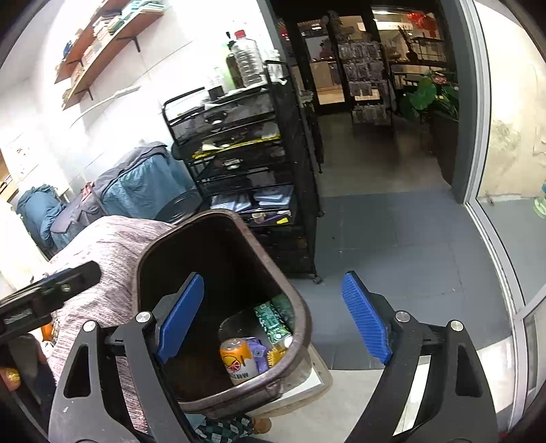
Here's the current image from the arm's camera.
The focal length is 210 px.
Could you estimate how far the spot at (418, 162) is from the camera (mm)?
Maybe 1491mm.
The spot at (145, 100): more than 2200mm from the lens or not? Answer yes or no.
no
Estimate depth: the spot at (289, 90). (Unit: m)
About 0.619m from the camera.
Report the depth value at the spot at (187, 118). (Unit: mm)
It's roughly 525mm from the lens.
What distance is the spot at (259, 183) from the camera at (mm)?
The depth is 654mm.
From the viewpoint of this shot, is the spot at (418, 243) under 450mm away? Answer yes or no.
no
